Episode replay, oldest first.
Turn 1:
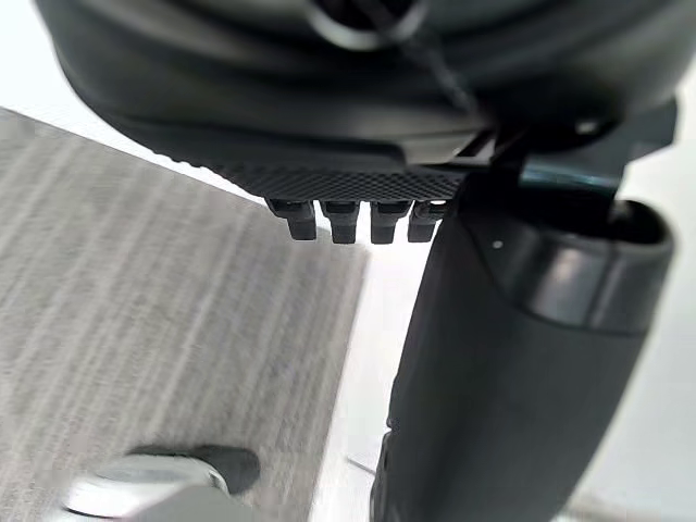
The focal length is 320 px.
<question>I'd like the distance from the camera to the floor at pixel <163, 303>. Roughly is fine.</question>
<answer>Maybe 564 millimetres.</answer>
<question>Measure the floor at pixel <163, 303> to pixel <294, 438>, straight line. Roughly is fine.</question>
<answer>Around 326 millimetres, point to point.</answer>
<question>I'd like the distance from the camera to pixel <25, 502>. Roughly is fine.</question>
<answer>Maybe 432 millimetres.</answer>
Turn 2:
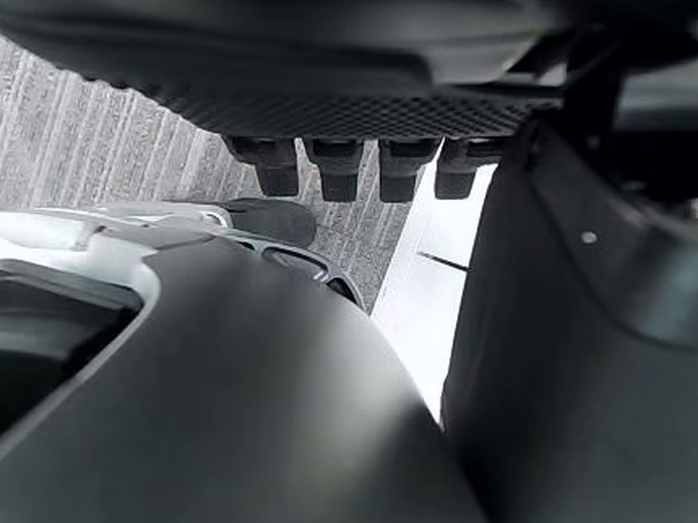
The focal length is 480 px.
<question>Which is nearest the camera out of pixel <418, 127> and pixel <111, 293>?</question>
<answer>Pixel <418, 127> is closest.</answer>
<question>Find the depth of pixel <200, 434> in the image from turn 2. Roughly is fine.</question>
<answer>About 65 millimetres from the camera.</answer>
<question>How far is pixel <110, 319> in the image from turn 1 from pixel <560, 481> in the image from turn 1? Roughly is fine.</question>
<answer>Approximately 651 millimetres.</answer>
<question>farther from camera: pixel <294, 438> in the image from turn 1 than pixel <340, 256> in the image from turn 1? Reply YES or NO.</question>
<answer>NO</answer>
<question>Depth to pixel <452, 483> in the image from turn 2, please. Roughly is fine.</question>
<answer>75 millimetres or so.</answer>
